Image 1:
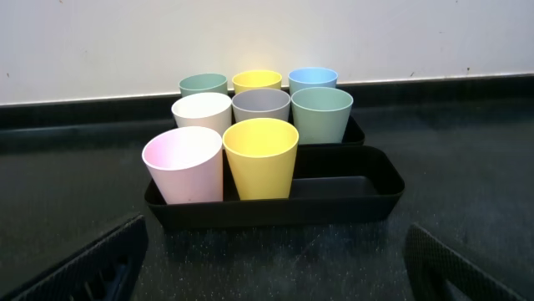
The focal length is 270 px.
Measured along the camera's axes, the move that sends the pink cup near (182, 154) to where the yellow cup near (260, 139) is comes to 8.5cm right, 1.7cm up and 1.5cm forward.
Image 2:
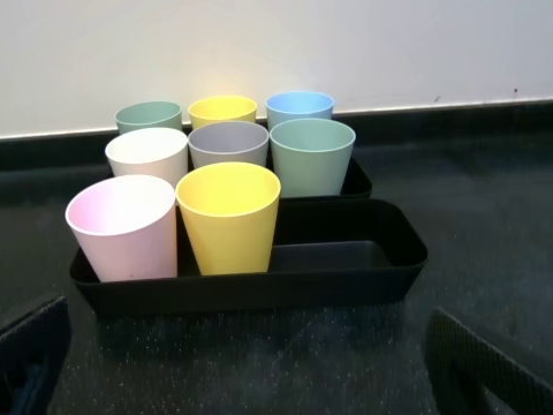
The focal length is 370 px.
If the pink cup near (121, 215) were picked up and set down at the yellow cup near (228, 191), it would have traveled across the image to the right.
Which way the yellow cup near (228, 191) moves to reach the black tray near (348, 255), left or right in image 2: right.
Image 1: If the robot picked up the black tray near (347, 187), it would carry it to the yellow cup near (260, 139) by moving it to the left in the frame.
